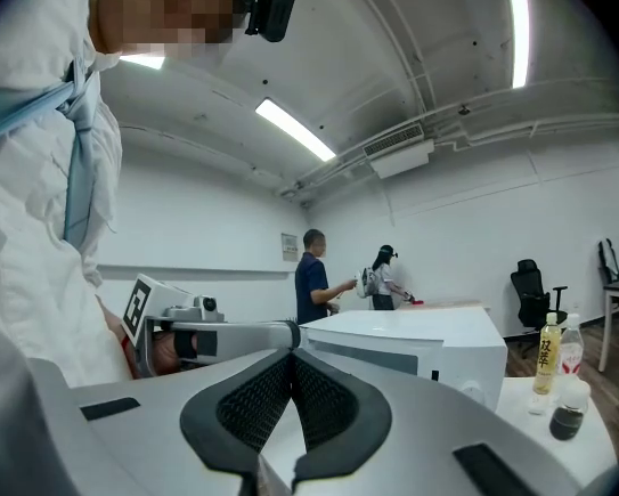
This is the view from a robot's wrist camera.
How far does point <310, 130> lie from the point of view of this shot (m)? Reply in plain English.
The estimated depth of point <310, 130> from the camera is 1.81 m.
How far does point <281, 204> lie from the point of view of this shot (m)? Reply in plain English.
The estimated depth of point <281, 204> from the camera is 3.43 m.
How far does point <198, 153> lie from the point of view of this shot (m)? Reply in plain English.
The estimated depth of point <198, 153> from the camera is 2.11 m.
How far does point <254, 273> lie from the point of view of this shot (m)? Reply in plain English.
The estimated depth of point <254, 273> from the camera is 2.74 m.
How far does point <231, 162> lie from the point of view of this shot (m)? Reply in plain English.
The estimated depth of point <231, 162> from the camera is 2.46 m.
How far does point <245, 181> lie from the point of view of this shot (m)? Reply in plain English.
The estimated depth of point <245, 181> from the camera is 2.89 m.
